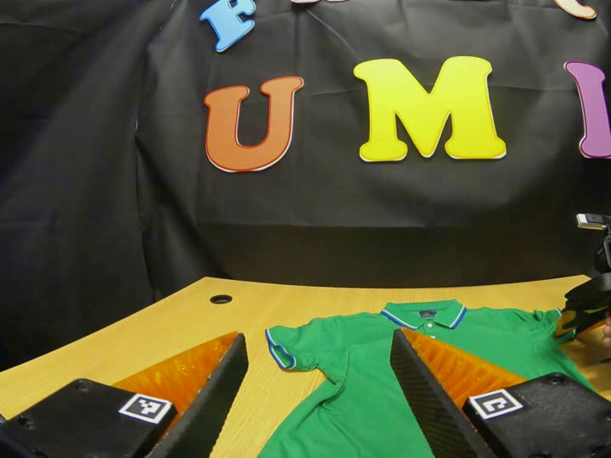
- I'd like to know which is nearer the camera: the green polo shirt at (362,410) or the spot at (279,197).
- the green polo shirt at (362,410)
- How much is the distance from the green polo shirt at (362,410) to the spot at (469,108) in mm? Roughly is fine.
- 685 millimetres
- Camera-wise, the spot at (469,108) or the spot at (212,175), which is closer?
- the spot at (469,108)
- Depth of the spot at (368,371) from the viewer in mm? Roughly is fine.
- 324 millimetres
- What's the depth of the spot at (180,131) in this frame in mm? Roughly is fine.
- 685 millimetres
